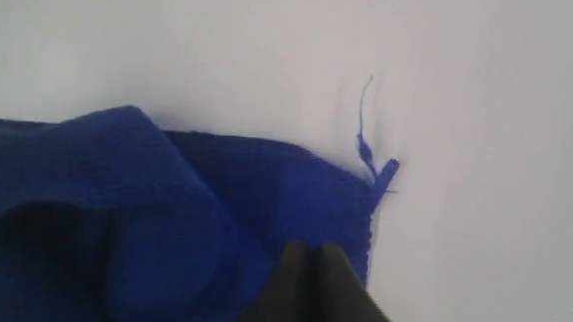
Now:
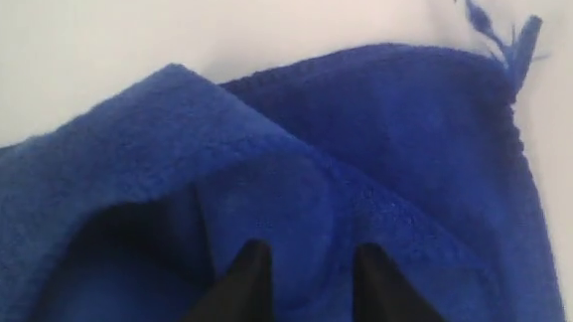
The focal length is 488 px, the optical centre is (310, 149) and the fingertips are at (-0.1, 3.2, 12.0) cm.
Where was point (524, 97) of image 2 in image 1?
[378, 213]
